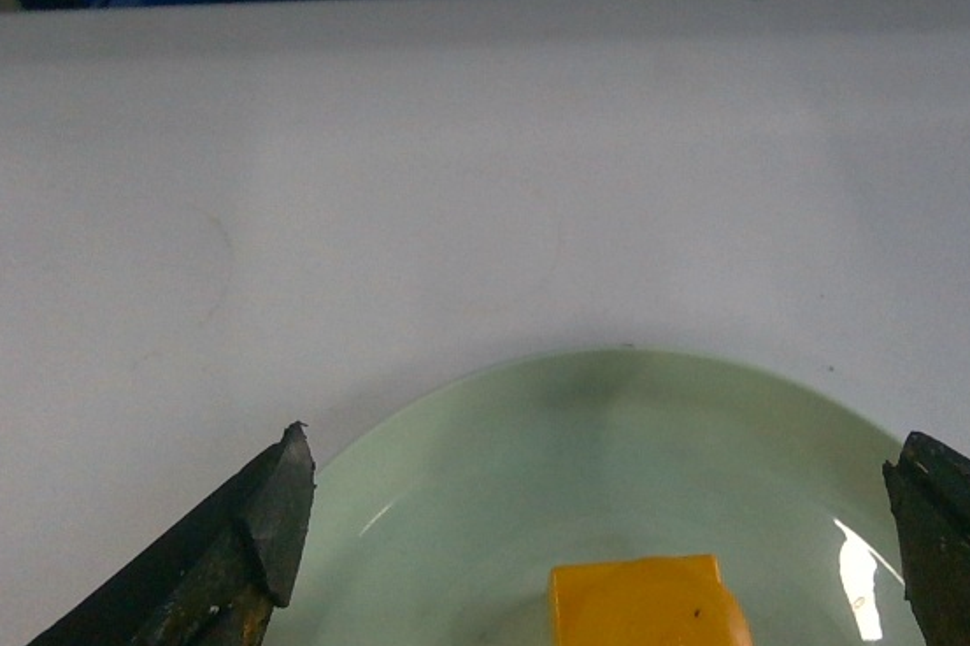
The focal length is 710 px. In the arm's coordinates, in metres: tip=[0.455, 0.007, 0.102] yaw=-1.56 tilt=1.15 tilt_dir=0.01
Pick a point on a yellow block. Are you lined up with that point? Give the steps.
Yellow block: at (653, 641)
Where the gripper would land if lowered straight down: (574, 597)
Gap right in the picture ≈ 0.008 m
Gap up in the picture ≈ -0.019 m
Picture right, in the arm's axes = (cos(yaw), sin(yaw)) = (cos(-1.56), sin(-1.56)) = (0.011, -1.000)
Picture up, in the arm's axes = (-sin(yaw), cos(yaw)) = (1.000, 0.011)
Move = gap right × picture right + gap up × picture up = 0.008 × (0.011, -1.000) + (-0.019) × (1.000, 0.011) = (-0.019, -0.008) m
New position = tip + move = (0.455, 0.007) + (-0.019, -0.008) = (0.436, -0.001) m
Distance to move = √((-0.019)² + (-0.008)²) = 0.021 m
Lined up (within 0.02 m)? 0.021 ≥ 0.02, so no
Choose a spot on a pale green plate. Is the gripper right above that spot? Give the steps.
Pale green plate: at (532, 466)
Where the gripper would land if lowered straight down: (574, 597)
Gap right in the picture ≈ -0.010 m
Gap up in the picture ≈ 0.027 m
Picture right, in the arm's axes = (cos(yaw), sin(yaw)) = (cos(-1.56), sin(-1.56)) = (0.011, -1.000)
Picture up, in the arm's axes = (-sin(yaw), cos(yaw)) = (1.000, 0.011)
Move = gap right × picture right + gap up × picture up = -0.010 × (0.011, -1.000) + 0.027 × (1.000, 0.011) = (0.027, 0.010) m
New position = tip + move = (0.455, 0.007) + (0.027, 0.010) = (0.482, 0.017) m
Distance to move = √(0.027² + 0.010²) = 0.029 m
Lined up (within 0.02 m)? 0.029 ≥ 0.02, so no
